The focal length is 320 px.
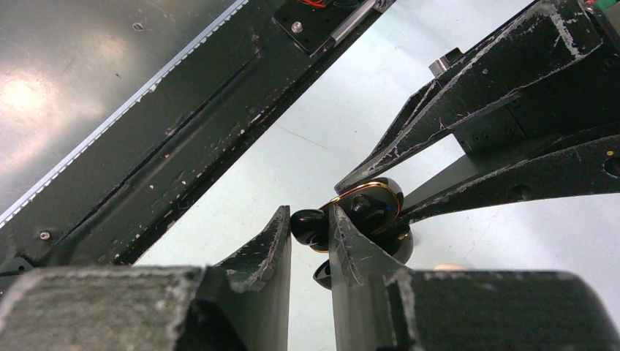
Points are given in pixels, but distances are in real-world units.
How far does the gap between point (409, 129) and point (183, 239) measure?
1.095ft

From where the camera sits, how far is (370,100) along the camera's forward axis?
1.397ft

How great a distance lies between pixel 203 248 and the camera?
0.389 metres

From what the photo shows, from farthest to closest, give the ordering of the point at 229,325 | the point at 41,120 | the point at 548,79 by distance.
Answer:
the point at 41,120
the point at 548,79
the point at 229,325

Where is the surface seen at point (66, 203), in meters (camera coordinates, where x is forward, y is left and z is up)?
(0.370, 0.292, -0.032)

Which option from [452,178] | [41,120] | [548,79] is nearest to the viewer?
[548,79]

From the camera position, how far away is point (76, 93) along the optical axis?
0.381m

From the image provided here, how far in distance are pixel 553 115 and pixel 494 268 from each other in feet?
1.241

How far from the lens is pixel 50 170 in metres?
0.373

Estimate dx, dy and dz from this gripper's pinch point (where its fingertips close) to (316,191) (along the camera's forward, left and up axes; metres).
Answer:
(0.260, -0.005, -0.001)

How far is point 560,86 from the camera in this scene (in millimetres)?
110

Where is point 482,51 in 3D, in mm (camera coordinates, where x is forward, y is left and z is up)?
(113, -62, 46)

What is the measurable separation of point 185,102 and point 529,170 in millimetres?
377

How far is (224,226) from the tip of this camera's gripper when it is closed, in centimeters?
27.2

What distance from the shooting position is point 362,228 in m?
0.141

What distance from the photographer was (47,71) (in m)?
0.380

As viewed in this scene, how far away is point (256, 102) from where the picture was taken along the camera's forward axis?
40.7 cm

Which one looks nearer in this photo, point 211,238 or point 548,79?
point 548,79

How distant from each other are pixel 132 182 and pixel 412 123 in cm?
35.9

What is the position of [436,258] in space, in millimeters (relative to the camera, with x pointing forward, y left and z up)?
(420, -167, -109)

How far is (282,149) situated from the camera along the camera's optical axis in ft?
1.342

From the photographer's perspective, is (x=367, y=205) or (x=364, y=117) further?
(x=364, y=117)

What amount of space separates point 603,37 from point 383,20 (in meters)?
0.387

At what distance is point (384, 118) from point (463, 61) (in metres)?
0.283

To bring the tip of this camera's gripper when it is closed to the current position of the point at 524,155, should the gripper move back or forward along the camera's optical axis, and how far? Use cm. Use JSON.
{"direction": "back", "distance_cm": 3.0}

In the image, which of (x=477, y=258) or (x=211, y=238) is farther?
(x=477, y=258)

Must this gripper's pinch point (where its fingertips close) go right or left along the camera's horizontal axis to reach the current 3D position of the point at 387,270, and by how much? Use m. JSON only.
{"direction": "right", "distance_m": 0.019}
